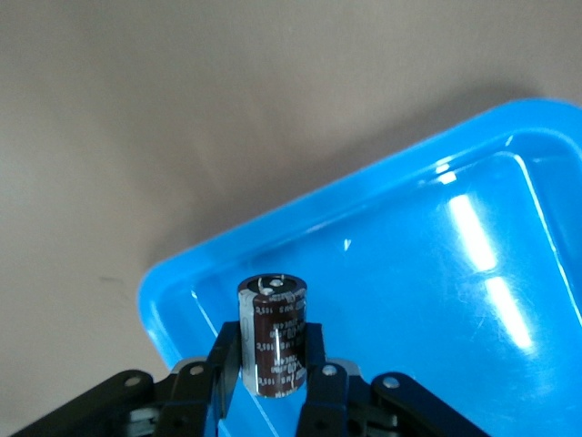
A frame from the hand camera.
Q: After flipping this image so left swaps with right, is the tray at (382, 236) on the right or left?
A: left
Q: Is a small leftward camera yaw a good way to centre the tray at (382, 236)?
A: no
